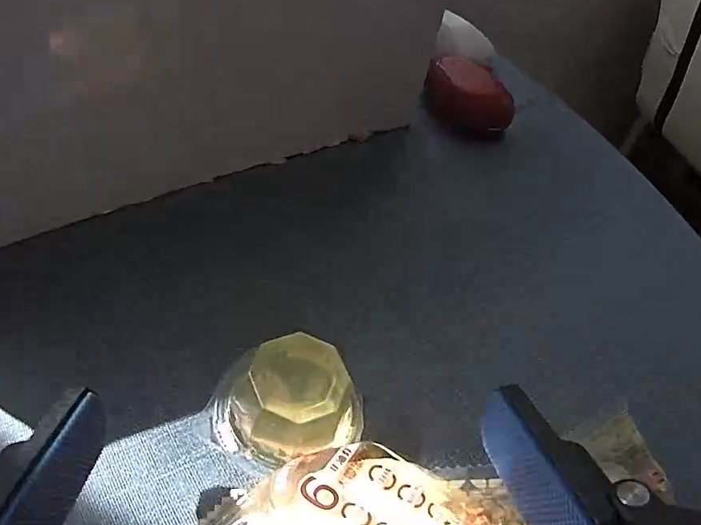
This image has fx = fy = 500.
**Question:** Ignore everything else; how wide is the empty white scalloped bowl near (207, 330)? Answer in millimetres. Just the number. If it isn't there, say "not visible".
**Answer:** not visible

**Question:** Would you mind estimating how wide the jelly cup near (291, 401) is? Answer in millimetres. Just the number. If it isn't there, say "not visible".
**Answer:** 32

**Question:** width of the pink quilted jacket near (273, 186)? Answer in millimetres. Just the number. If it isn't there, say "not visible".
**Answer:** not visible

